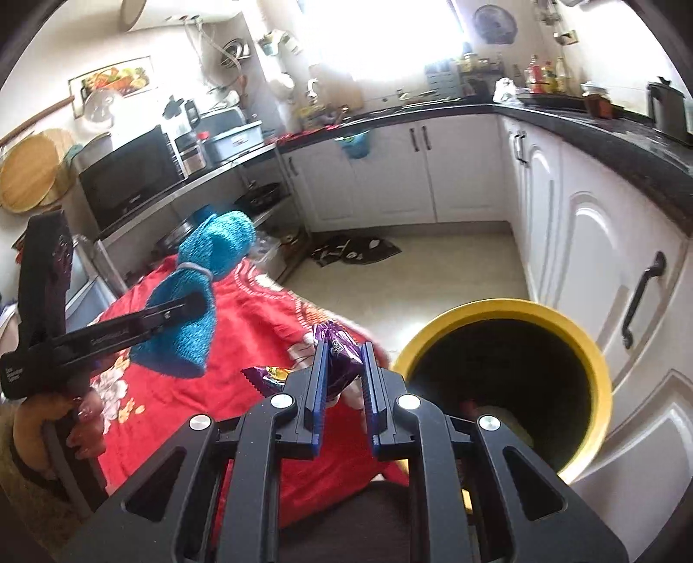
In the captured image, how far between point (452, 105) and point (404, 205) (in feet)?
2.104

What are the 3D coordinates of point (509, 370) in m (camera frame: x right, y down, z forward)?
(0.256, 0.133, 0.340)

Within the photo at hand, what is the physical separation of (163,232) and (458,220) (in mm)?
1641

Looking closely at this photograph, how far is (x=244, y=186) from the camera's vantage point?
169.2cm

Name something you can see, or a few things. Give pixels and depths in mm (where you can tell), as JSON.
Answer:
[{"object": "microwave", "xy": [130, 178], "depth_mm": 682}, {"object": "dark floor mat", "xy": [355, 251], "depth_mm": 1588}, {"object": "purple snack wrapper", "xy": [340, 351], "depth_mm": 117}, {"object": "yellow bin", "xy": [602, 373]}]

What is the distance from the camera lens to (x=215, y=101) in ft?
4.387

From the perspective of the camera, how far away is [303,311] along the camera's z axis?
1.155 ft

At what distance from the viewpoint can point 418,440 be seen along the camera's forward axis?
0.204 ft

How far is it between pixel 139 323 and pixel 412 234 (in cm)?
154.6

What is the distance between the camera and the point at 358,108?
63.00 inches

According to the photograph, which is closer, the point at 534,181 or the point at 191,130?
the point at 534,181

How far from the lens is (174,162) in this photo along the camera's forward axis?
30.94 inches

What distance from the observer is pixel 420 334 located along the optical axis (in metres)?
0.322

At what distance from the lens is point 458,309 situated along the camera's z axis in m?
0.334

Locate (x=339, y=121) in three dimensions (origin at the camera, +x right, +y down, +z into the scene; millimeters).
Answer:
(-28, -959, 1347)

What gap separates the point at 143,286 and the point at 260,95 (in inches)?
63.88

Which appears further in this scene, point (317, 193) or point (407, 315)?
point (317, 193)

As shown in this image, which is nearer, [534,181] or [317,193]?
[534,181]
